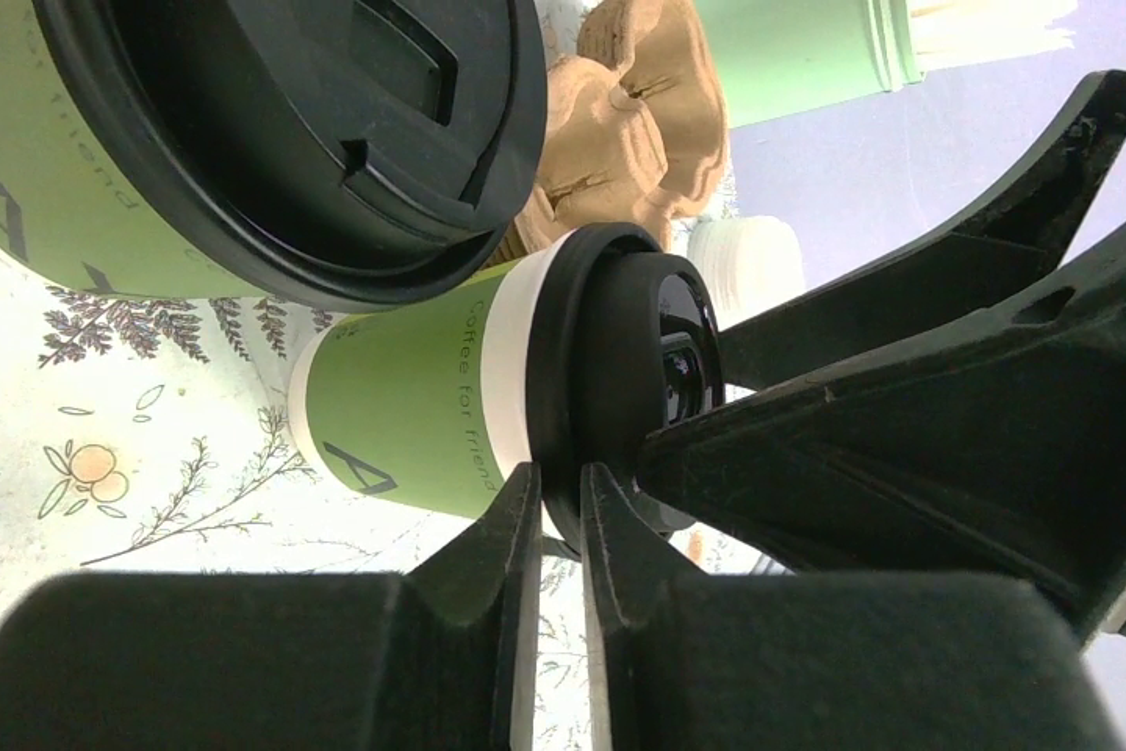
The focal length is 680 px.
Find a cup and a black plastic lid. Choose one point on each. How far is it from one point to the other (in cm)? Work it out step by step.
Cup: at (554, 360), depth ≈ 14.2 cm
Black plastic lid: at (319, 125), depth ≈ 8.6 cm
Gap in the image plane ≈ 4.0 cm
Depth gap = 14.2 - 8.6 = 5.6 cm
Straight-line distance = √(gap in the image plane² + depth gap²) = √(4.0² + 5.6²) = 6.9 cm
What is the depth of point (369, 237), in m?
0.100
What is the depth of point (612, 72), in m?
0.270
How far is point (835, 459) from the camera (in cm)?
11.7
